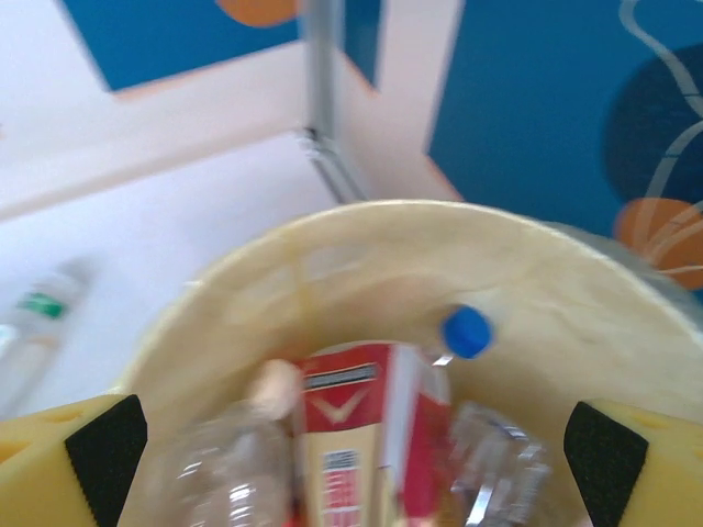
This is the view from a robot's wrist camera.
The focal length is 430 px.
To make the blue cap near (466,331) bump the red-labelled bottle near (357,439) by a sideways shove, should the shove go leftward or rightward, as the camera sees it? leftward
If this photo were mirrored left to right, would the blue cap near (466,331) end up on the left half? yes
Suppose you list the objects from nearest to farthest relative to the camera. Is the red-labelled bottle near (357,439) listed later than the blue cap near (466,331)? no
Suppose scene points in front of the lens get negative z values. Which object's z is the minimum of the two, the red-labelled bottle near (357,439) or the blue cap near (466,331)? the blue cap
